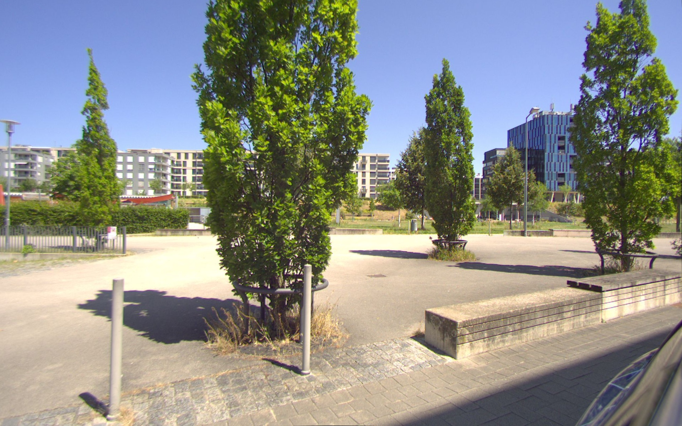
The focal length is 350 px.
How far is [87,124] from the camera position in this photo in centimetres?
1296

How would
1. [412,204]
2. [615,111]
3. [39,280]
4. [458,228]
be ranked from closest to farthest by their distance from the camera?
[39,280] < [615,111] < [458,228] < [412,204]

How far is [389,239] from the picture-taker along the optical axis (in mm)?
18641

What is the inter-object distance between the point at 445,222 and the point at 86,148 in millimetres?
13488

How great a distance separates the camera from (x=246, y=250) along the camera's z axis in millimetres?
3930

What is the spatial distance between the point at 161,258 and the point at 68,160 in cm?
2368

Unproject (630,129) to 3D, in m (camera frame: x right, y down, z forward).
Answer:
(6.92, -1.80, 8.31)

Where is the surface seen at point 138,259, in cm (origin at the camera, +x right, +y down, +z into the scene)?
(-628, 154, 1120)

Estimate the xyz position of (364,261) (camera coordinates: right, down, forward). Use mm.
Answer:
(933, 1677, 11752)

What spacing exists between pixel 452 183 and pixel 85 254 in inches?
513

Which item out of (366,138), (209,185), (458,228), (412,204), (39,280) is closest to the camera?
(209,185)

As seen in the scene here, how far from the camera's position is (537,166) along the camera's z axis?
103ft

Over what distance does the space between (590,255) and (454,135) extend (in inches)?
257

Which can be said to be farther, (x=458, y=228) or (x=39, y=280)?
(x=458, y=228)

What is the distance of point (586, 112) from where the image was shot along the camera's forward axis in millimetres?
9325

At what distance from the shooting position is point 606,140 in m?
8.75

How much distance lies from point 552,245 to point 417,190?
47.3 ft

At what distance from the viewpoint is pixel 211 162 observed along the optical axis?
11.9 feet

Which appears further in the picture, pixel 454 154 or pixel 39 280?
pixel 454 154

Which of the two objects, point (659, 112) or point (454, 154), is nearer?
point (659, 112)

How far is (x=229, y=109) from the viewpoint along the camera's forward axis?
3.63 metres

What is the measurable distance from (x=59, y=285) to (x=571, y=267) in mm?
12470

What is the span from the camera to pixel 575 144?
9452mm
